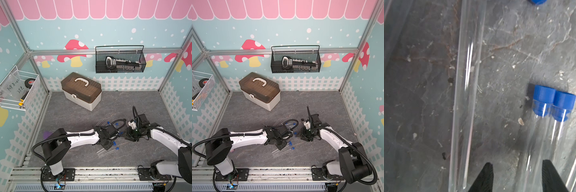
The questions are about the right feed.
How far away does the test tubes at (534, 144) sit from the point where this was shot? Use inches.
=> approx. 4.1 inches
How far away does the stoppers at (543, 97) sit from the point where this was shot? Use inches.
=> approx. 3.3 inches
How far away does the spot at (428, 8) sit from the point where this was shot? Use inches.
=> approx. 4.2 inches
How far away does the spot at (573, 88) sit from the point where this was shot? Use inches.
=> approx. 3.5 inches
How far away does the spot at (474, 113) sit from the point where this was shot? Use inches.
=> approx. 4.4 inches
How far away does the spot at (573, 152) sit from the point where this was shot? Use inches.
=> approx. 3.8 inches
